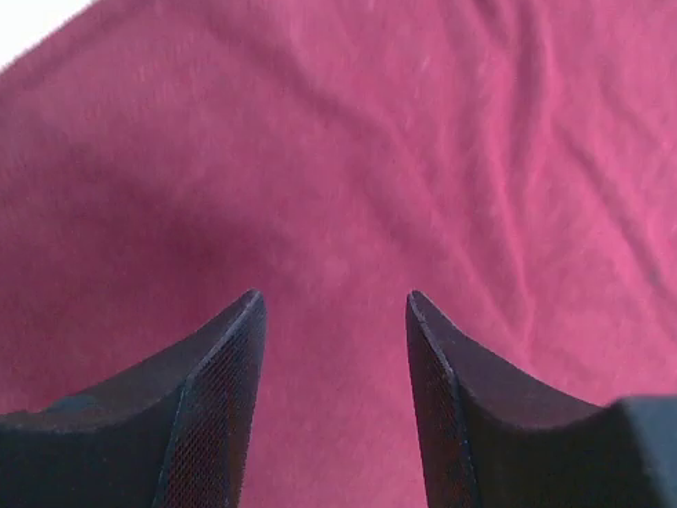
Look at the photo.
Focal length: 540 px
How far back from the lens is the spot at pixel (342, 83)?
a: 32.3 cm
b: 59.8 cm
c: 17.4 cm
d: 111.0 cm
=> c
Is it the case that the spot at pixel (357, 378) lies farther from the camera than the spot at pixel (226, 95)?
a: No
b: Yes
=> b
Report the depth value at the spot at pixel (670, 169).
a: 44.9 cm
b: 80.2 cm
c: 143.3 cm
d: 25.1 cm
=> d
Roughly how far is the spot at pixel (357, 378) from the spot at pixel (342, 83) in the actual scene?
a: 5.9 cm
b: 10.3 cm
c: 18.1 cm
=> b
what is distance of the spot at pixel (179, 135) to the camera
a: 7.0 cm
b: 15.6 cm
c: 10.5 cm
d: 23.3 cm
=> b
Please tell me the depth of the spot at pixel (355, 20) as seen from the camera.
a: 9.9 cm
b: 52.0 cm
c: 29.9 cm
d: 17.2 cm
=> d
